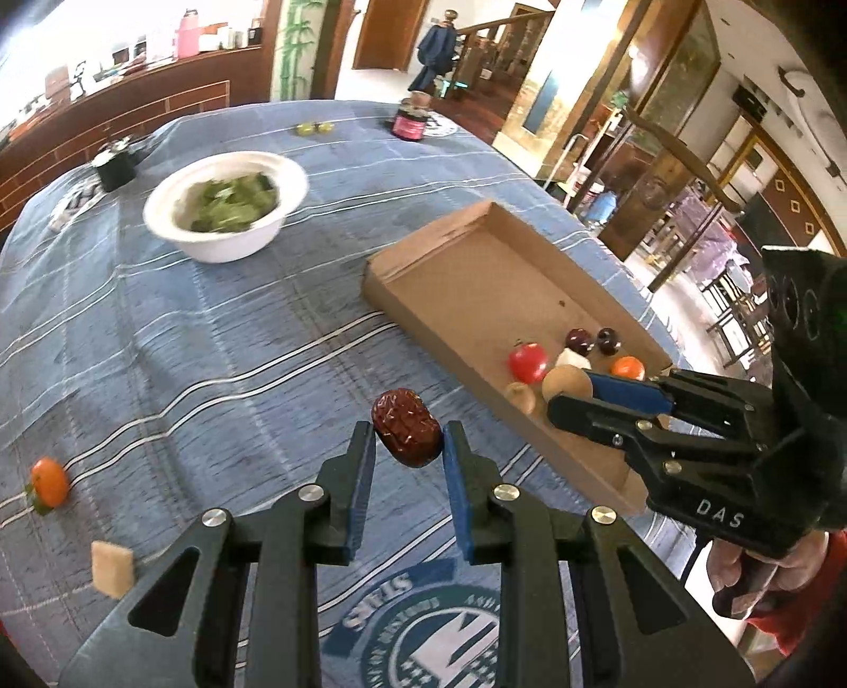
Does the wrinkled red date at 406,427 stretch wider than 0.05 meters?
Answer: nope
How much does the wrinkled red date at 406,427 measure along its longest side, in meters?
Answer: about 0.032 meters
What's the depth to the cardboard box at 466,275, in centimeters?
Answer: about 31.5 centimeters
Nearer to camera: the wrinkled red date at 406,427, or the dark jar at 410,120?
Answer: the wrinkled red date
